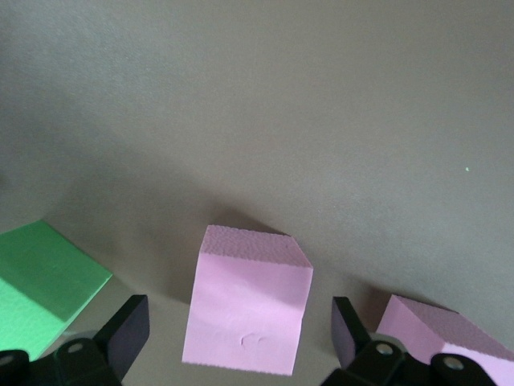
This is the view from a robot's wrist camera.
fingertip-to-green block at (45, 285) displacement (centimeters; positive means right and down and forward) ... (-10.3, -1.5, 0.0)
